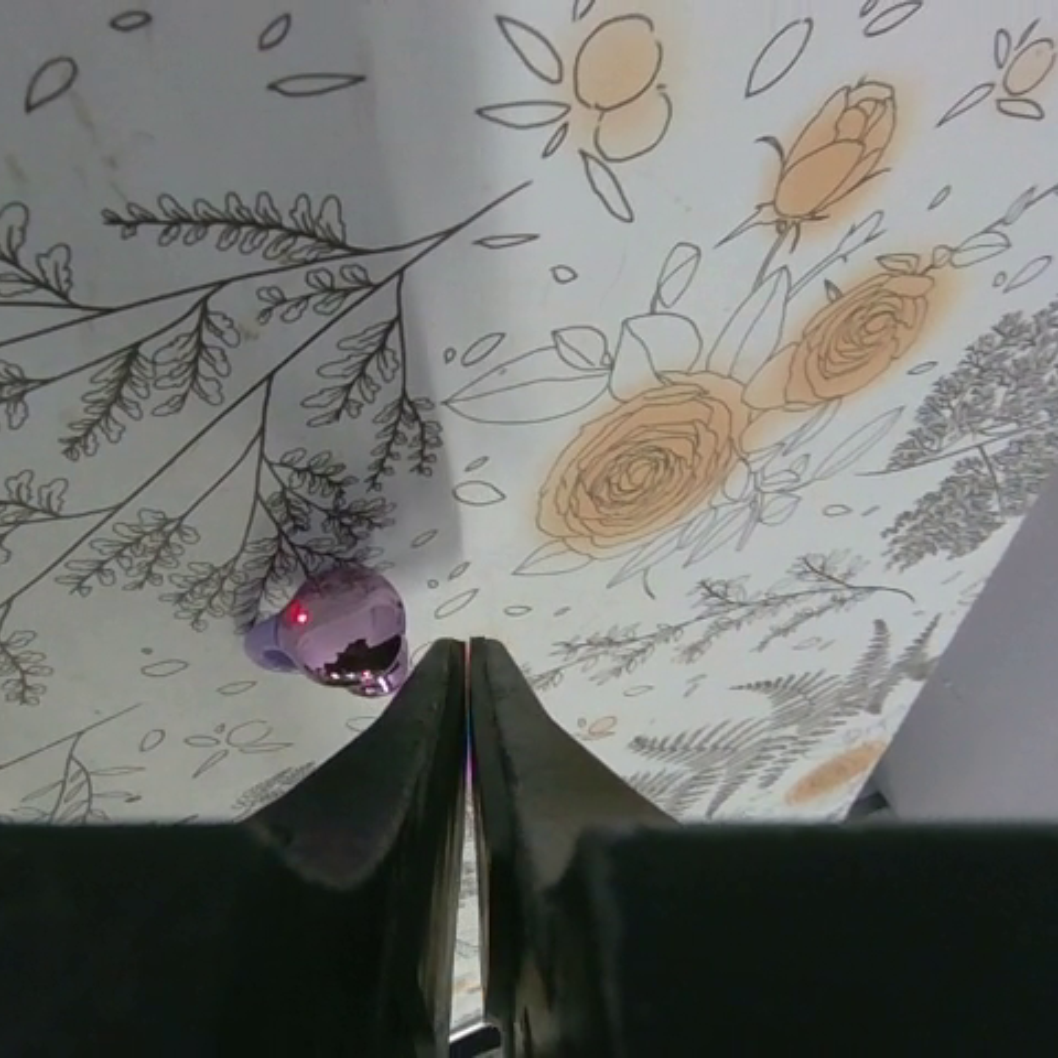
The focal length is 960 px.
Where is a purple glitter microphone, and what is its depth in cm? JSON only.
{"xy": [329, 640], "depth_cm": 14.7}
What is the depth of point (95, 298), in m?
0.099
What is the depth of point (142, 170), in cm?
9.1
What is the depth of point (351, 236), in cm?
10.5
